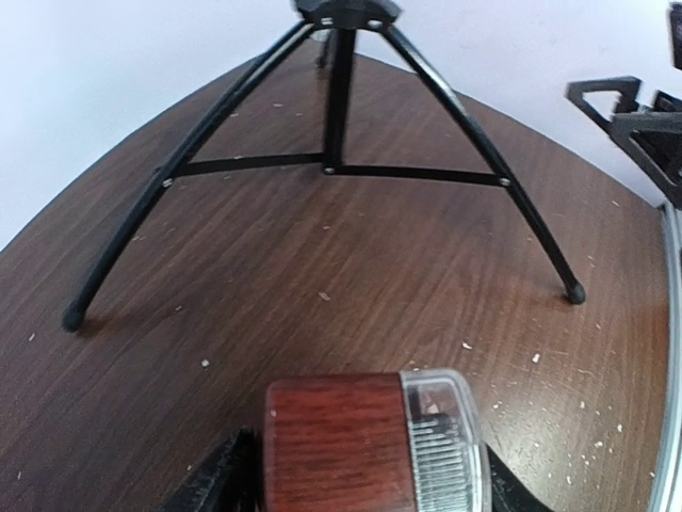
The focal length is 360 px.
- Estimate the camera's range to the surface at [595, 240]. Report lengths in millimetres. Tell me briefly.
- The z-distance from the camera to the surface at [595, 240] is 366 millimetres.
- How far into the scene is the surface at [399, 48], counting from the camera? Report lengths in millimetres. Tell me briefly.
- In this image, the depth of the surface at [399, 48] is roughly 206 millimetres.
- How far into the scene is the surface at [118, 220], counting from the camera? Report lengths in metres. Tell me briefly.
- The distance between the lens and the surface at [118, 220] is 0.306 metres.
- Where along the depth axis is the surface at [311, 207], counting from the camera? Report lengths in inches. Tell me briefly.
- From the viewpoint of this photo, the surface at [311, 207] is 13.3 inches away.
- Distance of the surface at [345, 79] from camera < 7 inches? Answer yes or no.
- no
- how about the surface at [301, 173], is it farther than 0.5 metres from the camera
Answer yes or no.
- no
